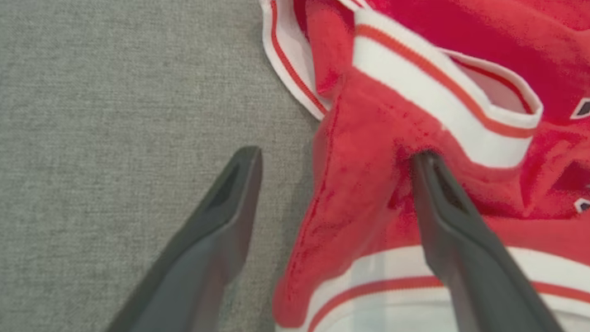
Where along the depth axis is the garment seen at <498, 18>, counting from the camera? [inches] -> 6.2 in
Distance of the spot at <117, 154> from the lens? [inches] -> 6.0 in
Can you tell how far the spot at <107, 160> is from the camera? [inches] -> 5.9 in
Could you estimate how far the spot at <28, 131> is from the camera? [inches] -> 5.9 in
